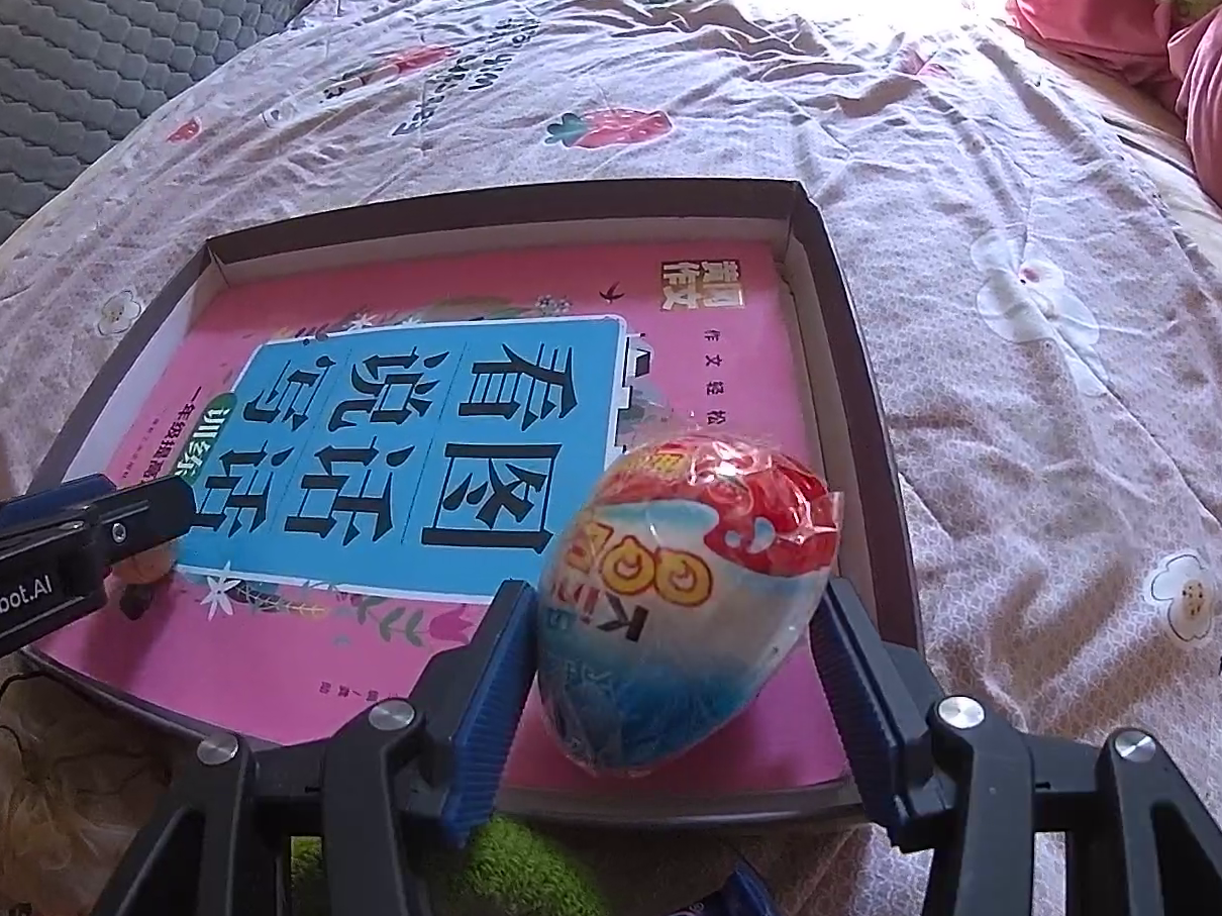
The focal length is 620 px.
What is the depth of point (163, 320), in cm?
21.9
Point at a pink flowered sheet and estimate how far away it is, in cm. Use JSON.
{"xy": [1041, 435], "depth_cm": 18.6}
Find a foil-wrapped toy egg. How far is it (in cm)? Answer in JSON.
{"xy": [678, 617], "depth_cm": 9.1}
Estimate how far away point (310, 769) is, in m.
0.062
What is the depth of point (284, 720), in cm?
12.7
